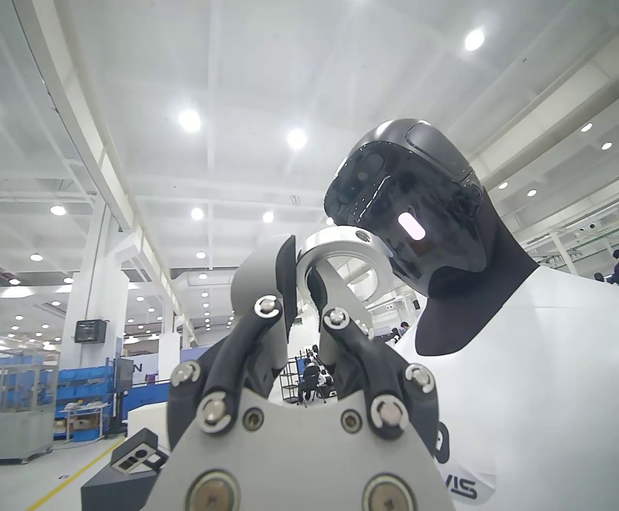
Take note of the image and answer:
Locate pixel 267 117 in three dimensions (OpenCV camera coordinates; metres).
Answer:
(-0.671, -2.770, 4.453)

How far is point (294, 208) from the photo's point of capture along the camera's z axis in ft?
21.050

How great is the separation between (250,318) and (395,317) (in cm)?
906.4

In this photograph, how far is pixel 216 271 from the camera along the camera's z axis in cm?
834.3

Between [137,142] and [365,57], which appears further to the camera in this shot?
[137,142]

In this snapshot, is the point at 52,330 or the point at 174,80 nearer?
the point at 174,80

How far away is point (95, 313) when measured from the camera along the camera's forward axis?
190.34 inches

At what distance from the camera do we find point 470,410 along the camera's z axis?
175 mm

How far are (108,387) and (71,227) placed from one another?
3.912 m

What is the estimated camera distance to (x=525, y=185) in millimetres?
5686

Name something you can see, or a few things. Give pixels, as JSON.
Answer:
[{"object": "thick ring", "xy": [333, 244]}]

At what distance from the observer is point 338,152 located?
17.068 ft

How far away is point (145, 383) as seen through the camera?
20.120 feet

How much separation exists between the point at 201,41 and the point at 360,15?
99.45 inches

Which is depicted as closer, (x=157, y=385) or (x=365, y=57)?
(x=365, y=57)

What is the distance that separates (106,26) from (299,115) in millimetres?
3326

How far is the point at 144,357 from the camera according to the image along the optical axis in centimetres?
678.3

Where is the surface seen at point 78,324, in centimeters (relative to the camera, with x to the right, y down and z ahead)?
(-466.9, 136.9, 454.5)
